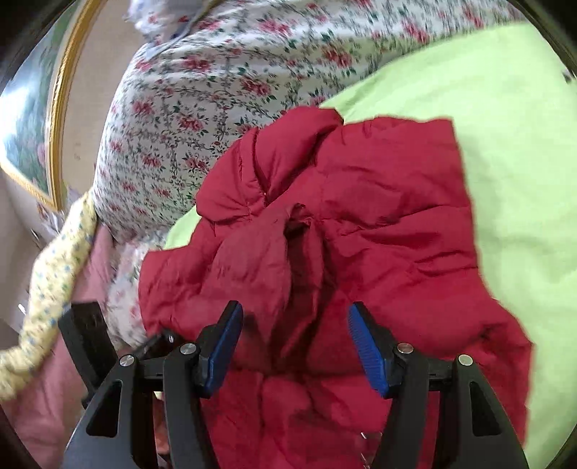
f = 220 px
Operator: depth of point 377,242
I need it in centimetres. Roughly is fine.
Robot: around 15 cm
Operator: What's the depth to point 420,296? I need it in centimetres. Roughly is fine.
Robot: around 11 cm
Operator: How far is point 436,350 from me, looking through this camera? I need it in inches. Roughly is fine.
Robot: around 4 in
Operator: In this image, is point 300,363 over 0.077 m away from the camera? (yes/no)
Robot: yes
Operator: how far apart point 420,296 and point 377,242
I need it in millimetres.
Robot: around 50 mm
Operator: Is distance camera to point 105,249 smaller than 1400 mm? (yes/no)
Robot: yes
